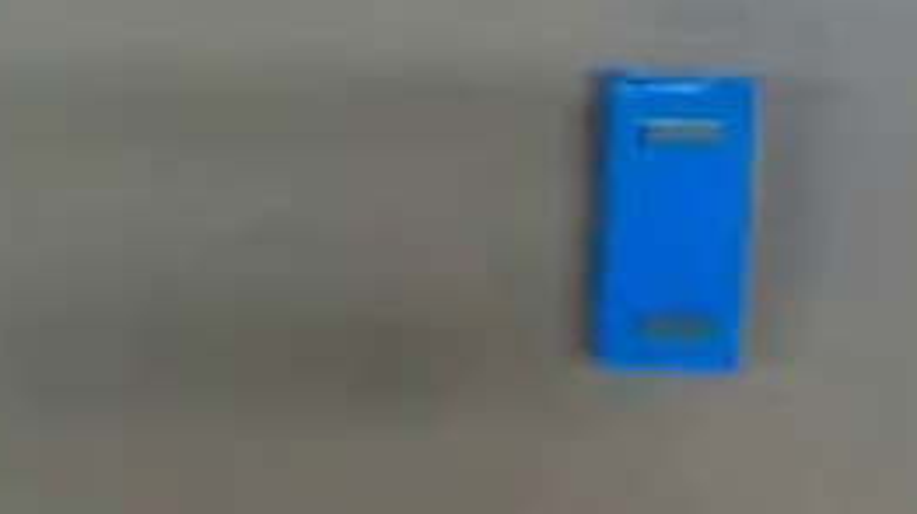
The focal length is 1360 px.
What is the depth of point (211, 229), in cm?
52.6
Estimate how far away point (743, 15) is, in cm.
49.8
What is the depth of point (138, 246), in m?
0.529
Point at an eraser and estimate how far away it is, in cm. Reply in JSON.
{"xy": [673, 222], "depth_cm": 48.4}
